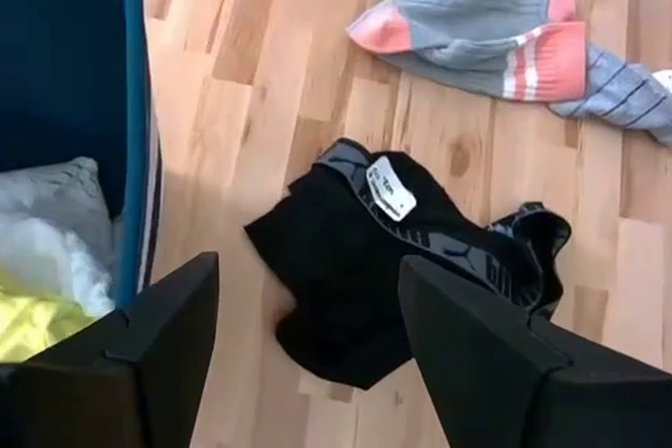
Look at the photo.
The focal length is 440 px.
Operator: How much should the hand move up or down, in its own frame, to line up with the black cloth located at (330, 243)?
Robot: 3.7 inches down.
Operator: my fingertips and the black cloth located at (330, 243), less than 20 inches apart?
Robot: Yep.
